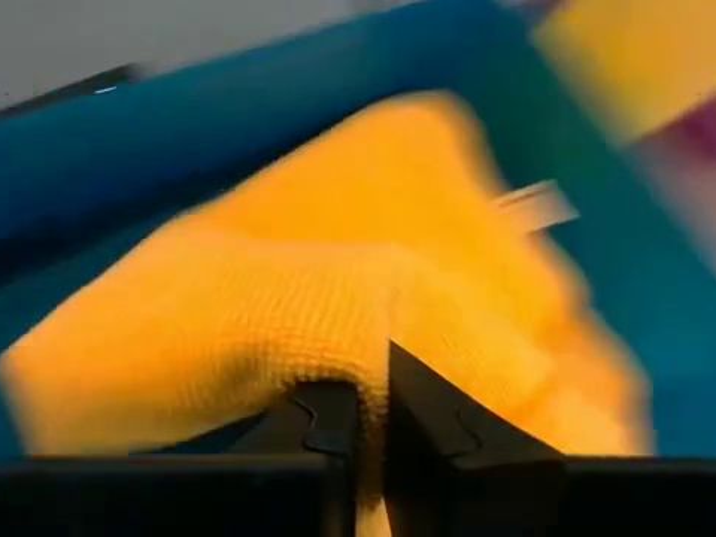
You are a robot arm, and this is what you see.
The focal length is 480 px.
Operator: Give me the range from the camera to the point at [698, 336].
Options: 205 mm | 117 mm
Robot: 205 mm
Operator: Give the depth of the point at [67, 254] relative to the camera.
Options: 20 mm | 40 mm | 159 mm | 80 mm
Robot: 159 mm
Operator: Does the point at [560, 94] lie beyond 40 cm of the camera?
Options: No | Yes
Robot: No
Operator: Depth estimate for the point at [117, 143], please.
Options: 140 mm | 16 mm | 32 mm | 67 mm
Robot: 140 mm
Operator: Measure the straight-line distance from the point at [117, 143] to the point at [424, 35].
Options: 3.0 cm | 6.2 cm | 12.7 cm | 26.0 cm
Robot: 12.7 cm
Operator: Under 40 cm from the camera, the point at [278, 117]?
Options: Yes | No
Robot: Yes
